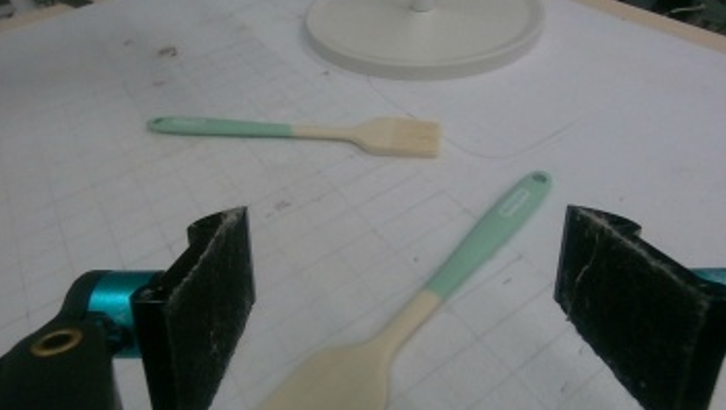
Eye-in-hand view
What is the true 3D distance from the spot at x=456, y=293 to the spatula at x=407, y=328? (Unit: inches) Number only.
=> 1.2
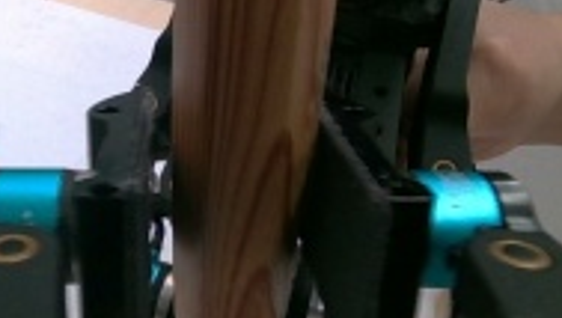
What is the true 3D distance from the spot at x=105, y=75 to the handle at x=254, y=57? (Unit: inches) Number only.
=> 18.2
